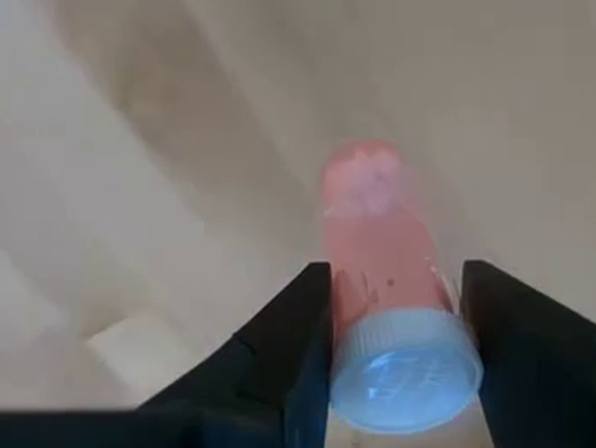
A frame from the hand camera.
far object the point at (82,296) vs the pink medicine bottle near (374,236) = point at (82,296)
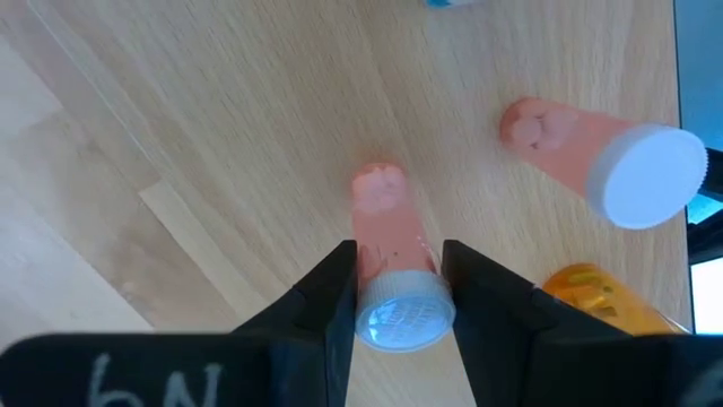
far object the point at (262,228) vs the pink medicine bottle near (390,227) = point at (262,228)
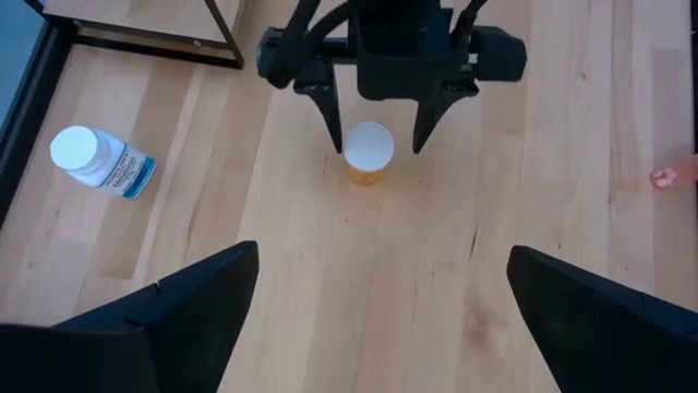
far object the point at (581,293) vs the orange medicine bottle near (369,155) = orange medicine bottle near (369,155)
